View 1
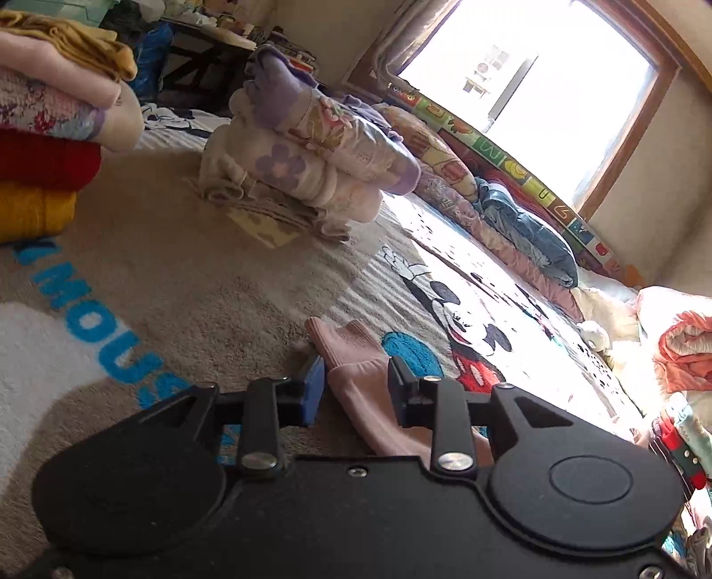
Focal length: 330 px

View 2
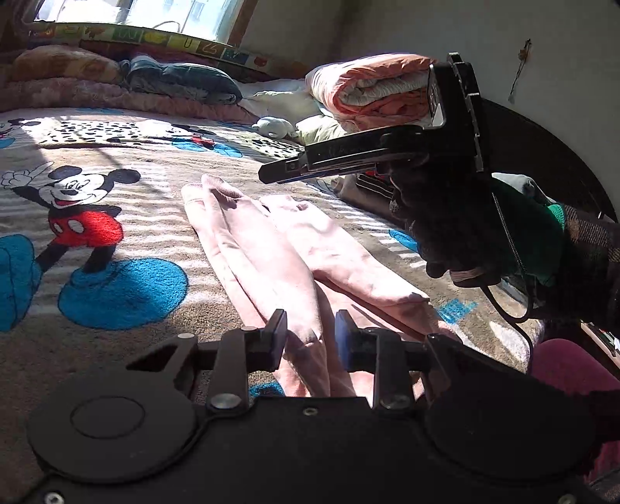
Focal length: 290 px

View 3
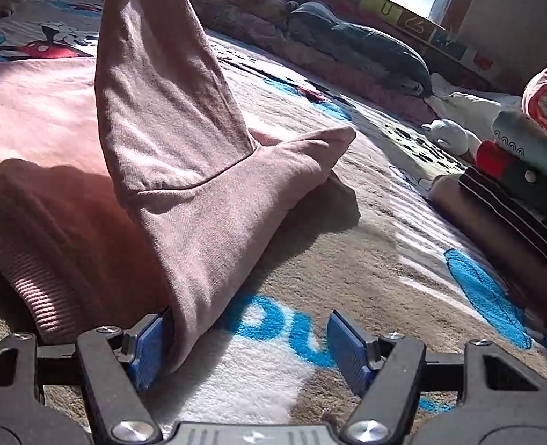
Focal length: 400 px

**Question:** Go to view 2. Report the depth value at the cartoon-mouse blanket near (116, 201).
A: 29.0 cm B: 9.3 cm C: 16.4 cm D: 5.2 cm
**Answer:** A

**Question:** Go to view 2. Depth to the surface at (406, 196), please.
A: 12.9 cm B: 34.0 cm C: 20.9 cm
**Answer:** C

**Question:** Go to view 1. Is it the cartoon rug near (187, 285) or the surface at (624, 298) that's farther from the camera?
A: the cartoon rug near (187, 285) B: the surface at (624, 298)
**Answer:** B

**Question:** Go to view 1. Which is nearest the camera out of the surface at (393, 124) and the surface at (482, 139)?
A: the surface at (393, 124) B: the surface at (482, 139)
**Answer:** A

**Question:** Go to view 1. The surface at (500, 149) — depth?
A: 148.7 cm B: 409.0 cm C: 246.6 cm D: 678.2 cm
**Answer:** A

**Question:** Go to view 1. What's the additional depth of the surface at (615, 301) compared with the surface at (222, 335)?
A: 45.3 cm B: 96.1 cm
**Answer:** B

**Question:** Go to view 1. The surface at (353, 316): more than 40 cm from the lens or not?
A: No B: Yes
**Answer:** A

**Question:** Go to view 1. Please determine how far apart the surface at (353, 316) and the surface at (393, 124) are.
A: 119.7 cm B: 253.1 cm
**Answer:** A

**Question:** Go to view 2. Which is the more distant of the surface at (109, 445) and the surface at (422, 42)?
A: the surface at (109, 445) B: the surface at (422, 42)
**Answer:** B

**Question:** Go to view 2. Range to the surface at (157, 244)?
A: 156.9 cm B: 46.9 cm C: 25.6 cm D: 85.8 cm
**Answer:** C

